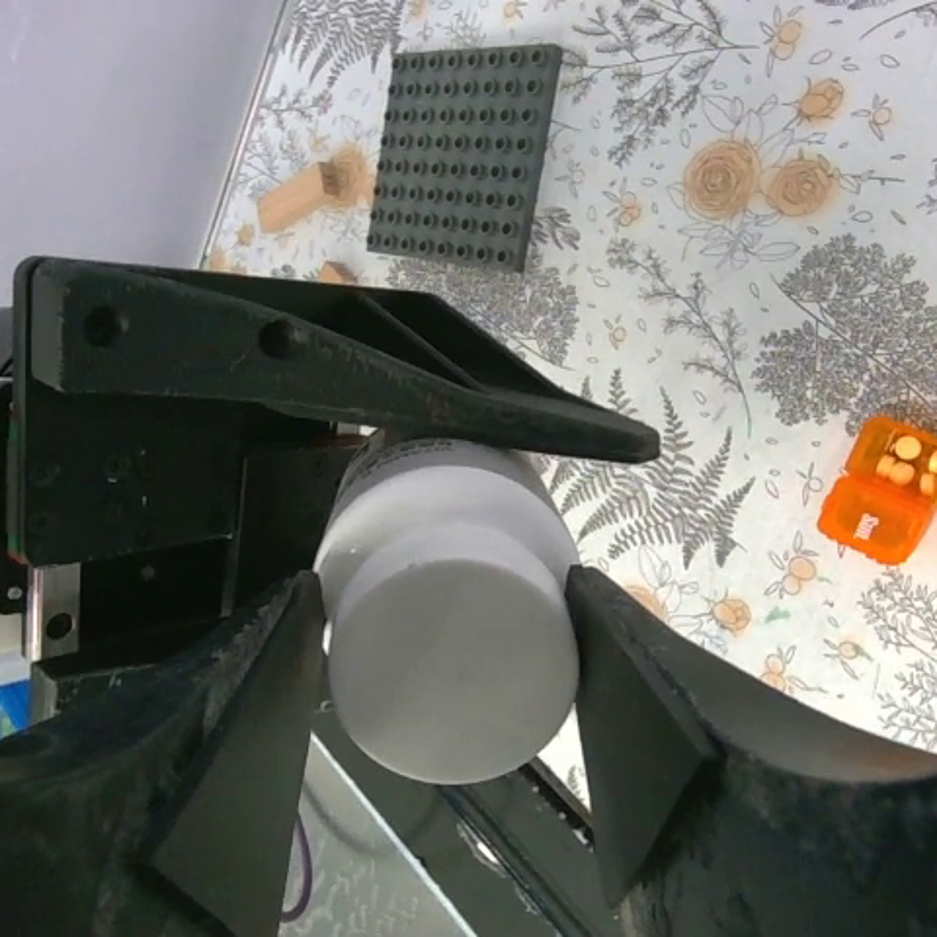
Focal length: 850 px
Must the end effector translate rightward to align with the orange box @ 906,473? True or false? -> true
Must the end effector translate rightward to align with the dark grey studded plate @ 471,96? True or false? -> true
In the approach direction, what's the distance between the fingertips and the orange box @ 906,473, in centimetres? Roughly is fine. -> The along-axis distance from the fingertips to the orange box @ 906,473 works out to 16cm.
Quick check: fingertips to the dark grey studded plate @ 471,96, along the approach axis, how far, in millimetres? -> To be level with the dark grey studded plate @ 471,96, the gripper must still advance 426mm.
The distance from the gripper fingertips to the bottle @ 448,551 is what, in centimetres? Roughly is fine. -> The distance from the fingertips to the bottle @ 448,551 is 2cm.
